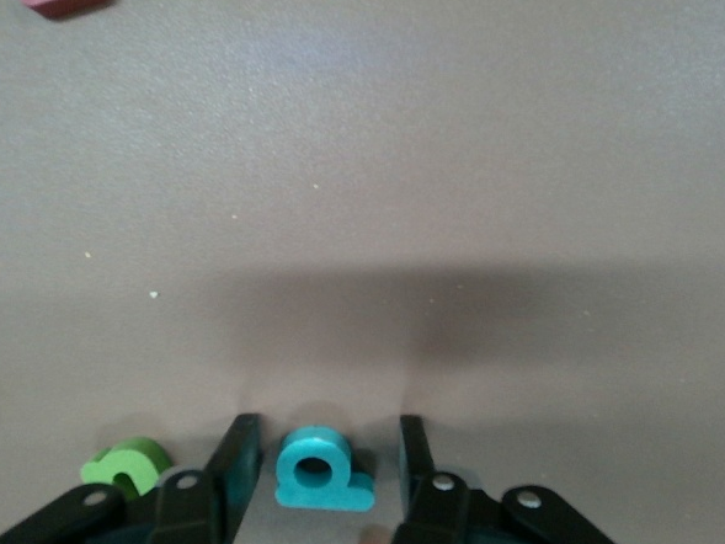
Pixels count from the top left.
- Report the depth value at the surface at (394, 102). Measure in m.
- 0.140 m or so.
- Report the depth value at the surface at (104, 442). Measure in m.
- 0.156 m or so.
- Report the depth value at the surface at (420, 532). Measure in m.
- 0.092 m or so.
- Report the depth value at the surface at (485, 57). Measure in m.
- 0.138 m or so.
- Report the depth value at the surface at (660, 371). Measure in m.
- 0.152 m or so.
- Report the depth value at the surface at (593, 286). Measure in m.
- 0.148 m or so.
